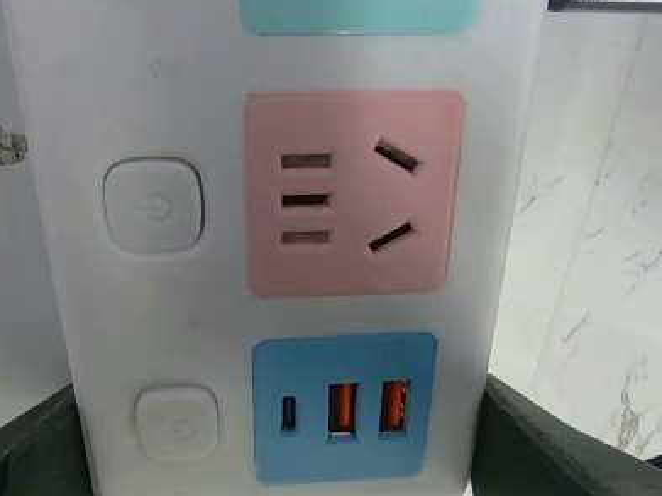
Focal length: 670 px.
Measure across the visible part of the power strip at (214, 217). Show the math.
Real span ≈ 7.4 cm
Endpoints: (44, 217), (510, 217)
Span in the image = 510 - 44 = 466 px
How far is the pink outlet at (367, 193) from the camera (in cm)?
10.7
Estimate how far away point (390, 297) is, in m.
0.114
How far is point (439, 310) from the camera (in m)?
0.116
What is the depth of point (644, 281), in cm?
23.9
